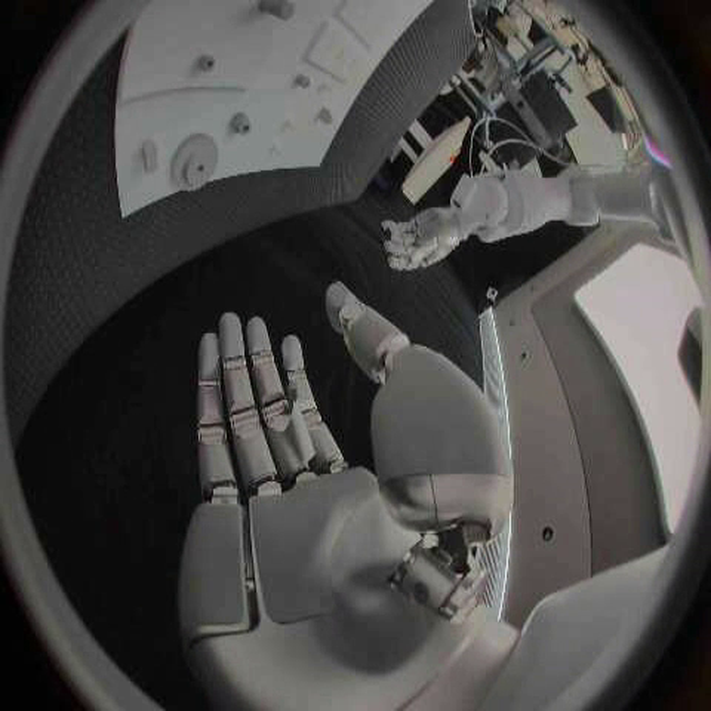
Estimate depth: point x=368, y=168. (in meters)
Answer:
0.566 metres.
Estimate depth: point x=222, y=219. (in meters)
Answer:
0.265 metres.
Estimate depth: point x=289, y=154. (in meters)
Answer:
0.273 metres.
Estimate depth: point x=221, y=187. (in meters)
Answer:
0.215 metres.
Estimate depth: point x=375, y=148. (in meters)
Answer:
0.486 metres.
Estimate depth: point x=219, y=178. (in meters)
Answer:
0.197 metres.
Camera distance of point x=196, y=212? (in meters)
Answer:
0.205 metres.
